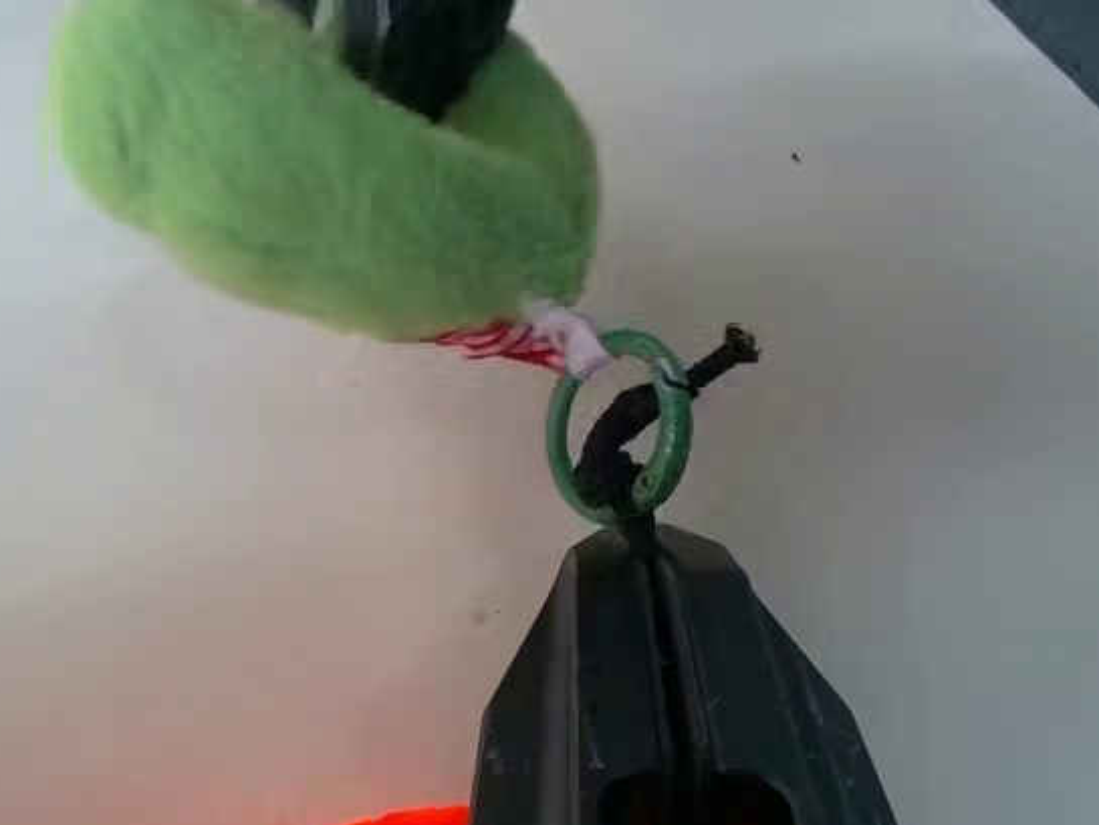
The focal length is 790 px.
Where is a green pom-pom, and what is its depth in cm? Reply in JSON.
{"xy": [222, 132], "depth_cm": 7.3}
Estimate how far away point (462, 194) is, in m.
0.08
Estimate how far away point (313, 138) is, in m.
0.07
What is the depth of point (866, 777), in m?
0.06
